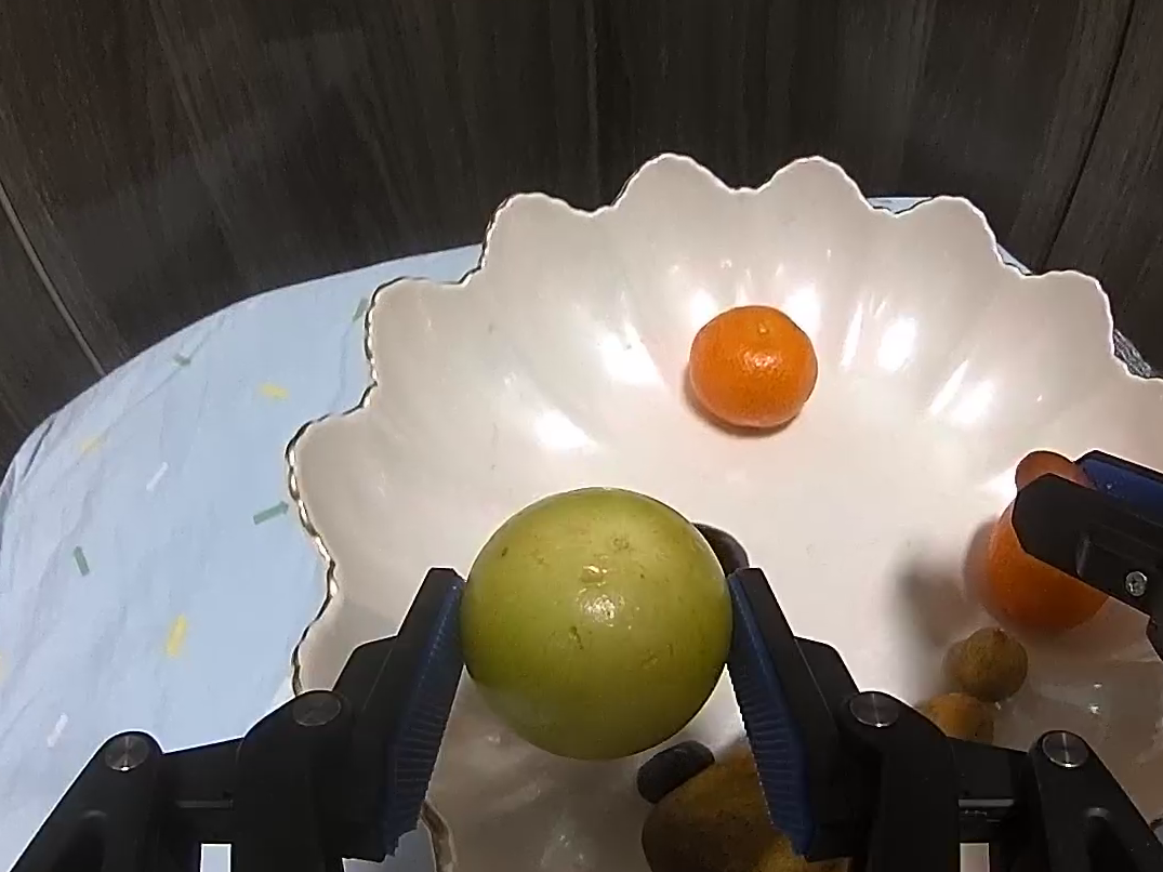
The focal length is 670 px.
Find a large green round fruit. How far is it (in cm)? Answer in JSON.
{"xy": [595, 618], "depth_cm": 9.1}
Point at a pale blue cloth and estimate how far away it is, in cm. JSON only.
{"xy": [147, 546], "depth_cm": 20.9}
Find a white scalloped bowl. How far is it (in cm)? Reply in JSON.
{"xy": [496, 369], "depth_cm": 22.4}
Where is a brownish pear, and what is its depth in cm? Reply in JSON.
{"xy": [739, 849], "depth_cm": 11.3}
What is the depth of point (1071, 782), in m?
0.055
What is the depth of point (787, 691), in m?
0.082
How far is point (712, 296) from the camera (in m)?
0.254
